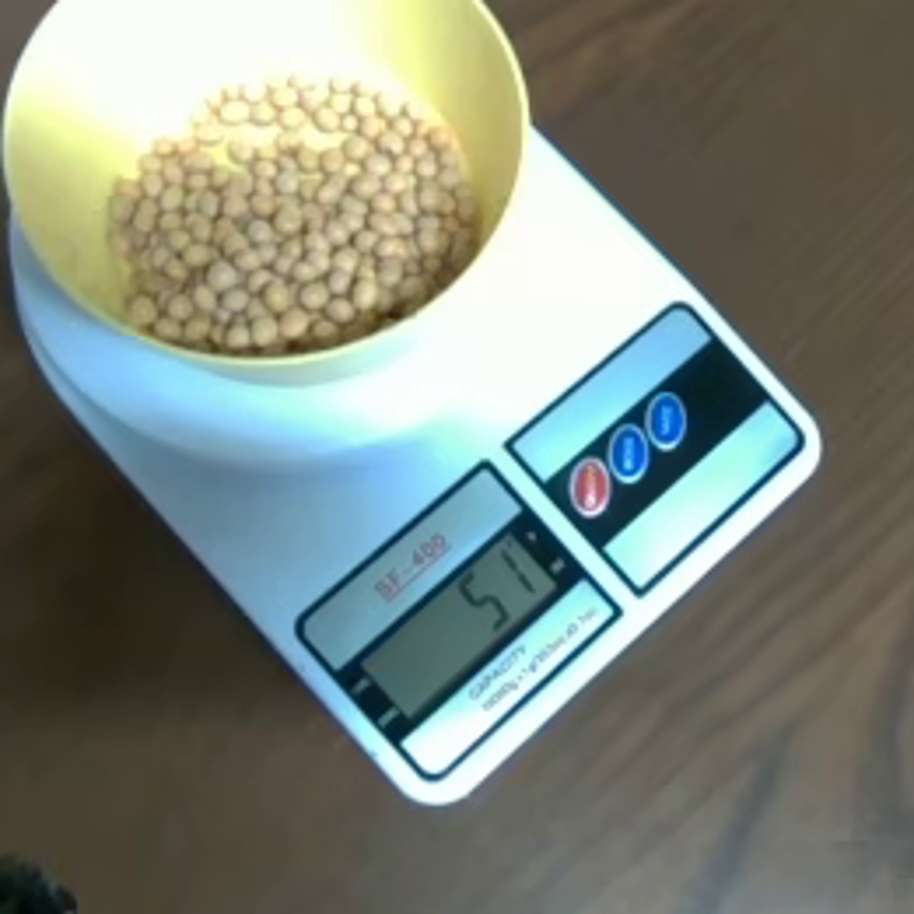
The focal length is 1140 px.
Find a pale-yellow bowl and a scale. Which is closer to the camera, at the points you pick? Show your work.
Pale-yellow bowl: at (78, 47), depth ≈ 26.8 cm
Scale: at (639, 253), depth ≈ 32.9 cm
Compare the depths: 26.8 < 32.9
Closer to the camera: pale-yellow bowl
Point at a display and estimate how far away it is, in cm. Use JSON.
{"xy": [485, 604], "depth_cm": 30.1}
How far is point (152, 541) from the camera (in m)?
0.316
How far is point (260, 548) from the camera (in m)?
0.295
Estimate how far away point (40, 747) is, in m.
0.298
